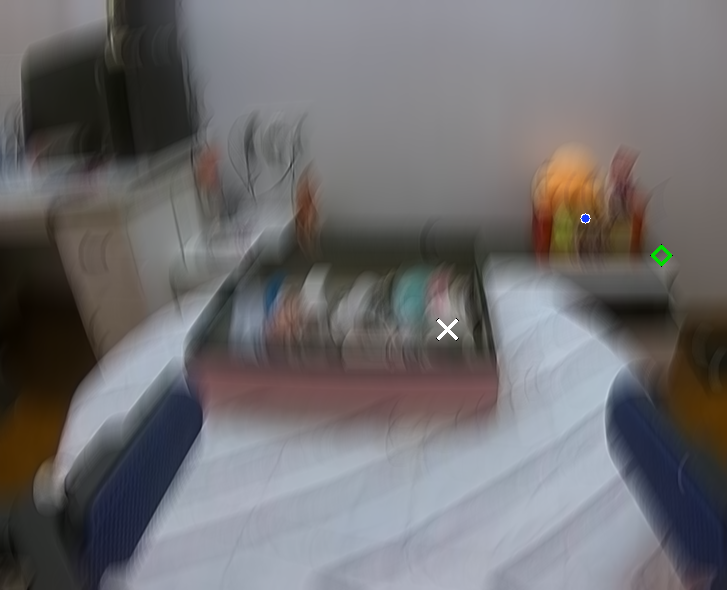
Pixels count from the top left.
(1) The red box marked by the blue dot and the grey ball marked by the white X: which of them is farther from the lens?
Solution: the red box
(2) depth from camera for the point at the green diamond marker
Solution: about 1.50 metres
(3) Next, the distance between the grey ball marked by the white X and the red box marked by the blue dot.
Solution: about 1.06 metres
